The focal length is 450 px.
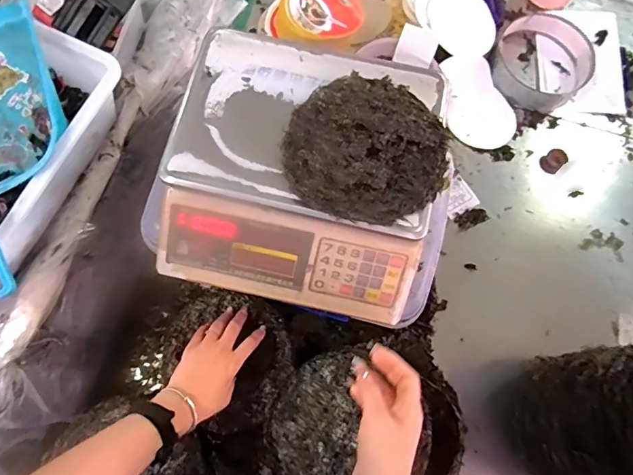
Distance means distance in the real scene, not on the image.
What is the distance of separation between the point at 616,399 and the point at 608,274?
0.388 metres

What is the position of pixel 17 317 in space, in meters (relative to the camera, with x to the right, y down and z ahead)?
(-0.379, 0.101, 0.538)

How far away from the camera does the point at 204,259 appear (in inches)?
22.05

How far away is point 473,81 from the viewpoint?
924 millimetres

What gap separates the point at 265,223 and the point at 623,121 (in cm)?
82.1

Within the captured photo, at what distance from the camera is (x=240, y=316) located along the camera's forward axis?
64.3 centimetres

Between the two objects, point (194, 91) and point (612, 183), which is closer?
point (194, 91)

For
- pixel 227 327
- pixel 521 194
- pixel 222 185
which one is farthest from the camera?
pixel 521 194

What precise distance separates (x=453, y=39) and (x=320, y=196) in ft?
1.936

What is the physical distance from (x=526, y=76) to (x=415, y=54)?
10.60 inches

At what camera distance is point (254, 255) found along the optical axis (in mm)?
562

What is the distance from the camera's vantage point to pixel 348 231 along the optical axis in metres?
0.549

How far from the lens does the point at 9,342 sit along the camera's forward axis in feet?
1.744

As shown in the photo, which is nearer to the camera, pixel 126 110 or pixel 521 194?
pixel 126 110

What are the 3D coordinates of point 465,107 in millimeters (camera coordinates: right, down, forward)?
(287, -254, 924)

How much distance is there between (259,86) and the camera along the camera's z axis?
55.9cm

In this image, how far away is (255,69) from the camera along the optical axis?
22.32 inches

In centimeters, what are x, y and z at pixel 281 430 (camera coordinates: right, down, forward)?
(-4.9, 25.7, 59.9)

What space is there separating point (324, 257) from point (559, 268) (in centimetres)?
51.9

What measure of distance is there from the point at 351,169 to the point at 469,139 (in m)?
0.478

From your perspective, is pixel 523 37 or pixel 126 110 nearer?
pixel 126 110

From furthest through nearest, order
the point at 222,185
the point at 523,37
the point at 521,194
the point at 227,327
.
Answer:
the point at 523,37
the point at 521,194
the point at 227,327
the point at 222,185

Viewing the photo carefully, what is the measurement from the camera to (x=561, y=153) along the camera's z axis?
925 millimetres
